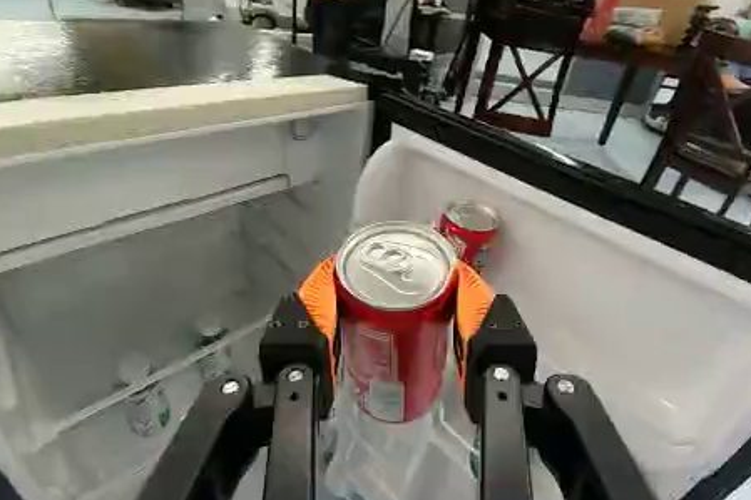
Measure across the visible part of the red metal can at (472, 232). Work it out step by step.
Physical size ~ 5.2 cm
Edge pixels: (441, 218), (491, 241)
Apparent size = sqrt((491 - 441)**2 + (241 - 218)**2) = 55 px
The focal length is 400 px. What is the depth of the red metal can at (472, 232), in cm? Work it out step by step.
Depth = focal length * physical size / apparent size = 400 * 5.2 / 55 = 37.8 cm
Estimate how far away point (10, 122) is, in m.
0.261
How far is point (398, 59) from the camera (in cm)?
170.5
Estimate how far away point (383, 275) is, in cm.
17.7
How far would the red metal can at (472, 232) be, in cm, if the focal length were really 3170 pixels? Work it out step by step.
Depth = focal length * physical size / apparent size = 3170 * 5.2 / 55 = 299.7 cm
